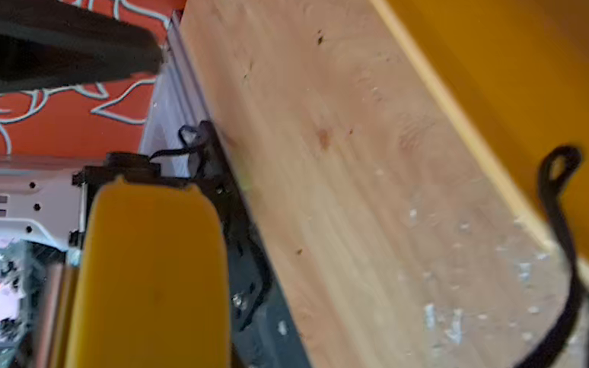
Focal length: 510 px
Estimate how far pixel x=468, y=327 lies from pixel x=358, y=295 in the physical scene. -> ~77 mm
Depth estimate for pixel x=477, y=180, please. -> ~284 mm
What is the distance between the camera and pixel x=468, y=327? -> ~292 mm
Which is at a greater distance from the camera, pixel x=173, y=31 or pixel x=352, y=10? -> pixel x=173, y=31
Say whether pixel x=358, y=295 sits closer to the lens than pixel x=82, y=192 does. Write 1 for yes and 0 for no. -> 1
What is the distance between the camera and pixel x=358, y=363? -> ~360 mm
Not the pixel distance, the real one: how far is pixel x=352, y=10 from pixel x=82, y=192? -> ~254 mm
